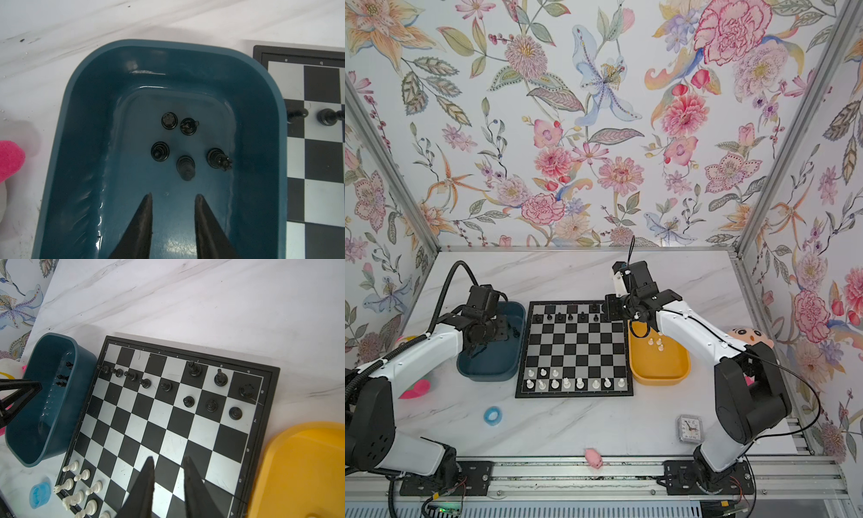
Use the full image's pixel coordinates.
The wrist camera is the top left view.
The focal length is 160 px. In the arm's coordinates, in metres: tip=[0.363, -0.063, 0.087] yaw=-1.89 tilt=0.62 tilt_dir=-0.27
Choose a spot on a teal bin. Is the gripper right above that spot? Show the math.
Teal bin: pixel (170, 45)
Where the gripper would land: (174, 177)
Error right in the picture ≈ -0.001 m
Error up in the picture ≈ 0.104 m
Picture right, in the arm's axes = (cos(yaw), sin(yaw)) = (cos(-1.89), sin(-1.89)) = (-0.314, -0.949)
Picture up, in the arm's axes = (-sin(yaw), cos(yaw)) = (0.949, -0.314)
Move = error right × picture right + error up × picture up = -0.001 × (-0.314, -0.949) + 0.104 × (0.949, -0.314) = (0.099, -0.032) m
Target = tip + move = (0.363, -0.063) + (0.099, -0.032) = (0.462, -0.095) m
Length of the move = √(0.099² + (-0.032)²) = 0.104 m
Lined up (within 0.02 m)? 0.104 ≥ 0.02, so no
